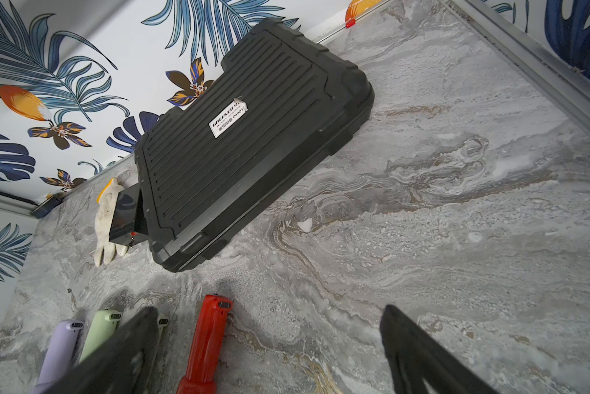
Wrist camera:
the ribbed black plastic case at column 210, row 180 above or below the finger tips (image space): above
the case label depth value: 35.2 cm
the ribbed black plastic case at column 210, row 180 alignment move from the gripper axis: 8.7 cm left, 4.3 cm down
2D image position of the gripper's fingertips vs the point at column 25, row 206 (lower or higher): lower
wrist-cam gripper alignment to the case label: 6.3 cm left, 3.0 cm up
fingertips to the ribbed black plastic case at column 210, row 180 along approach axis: 22.6 cm
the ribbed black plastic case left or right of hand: left
